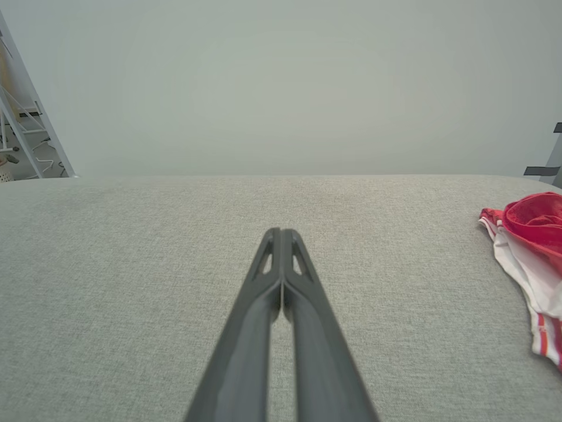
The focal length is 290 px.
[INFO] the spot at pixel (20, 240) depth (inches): 13.1
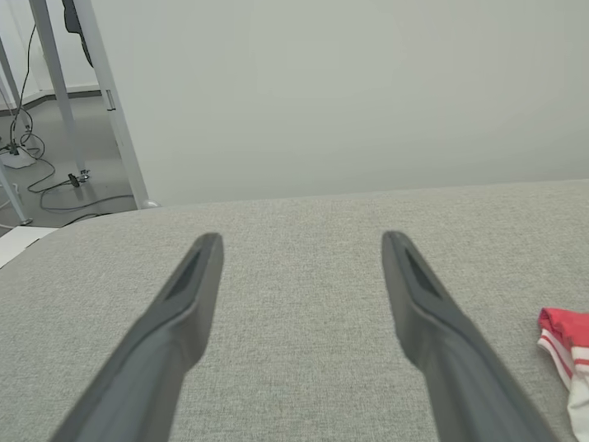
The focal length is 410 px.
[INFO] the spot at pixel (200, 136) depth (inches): 27.3
